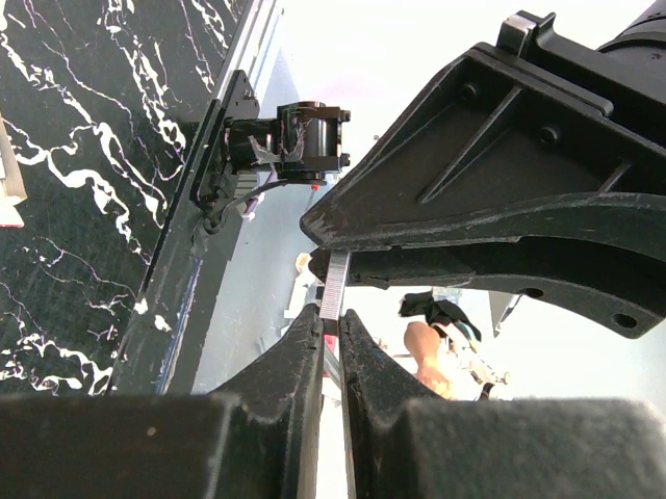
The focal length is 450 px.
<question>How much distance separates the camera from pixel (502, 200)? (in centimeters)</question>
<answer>13.8 centimeters</answer>
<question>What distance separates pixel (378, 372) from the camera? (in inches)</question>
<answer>3.3 inches</answer>
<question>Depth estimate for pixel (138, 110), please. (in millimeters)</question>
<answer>389 millimeters</answer>
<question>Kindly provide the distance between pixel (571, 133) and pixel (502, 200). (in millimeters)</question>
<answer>29 millimeters</answer>
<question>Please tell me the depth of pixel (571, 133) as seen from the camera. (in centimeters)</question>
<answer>13.7 centimeters</answer>
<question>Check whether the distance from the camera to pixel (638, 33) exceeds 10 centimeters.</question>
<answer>yes</answer>
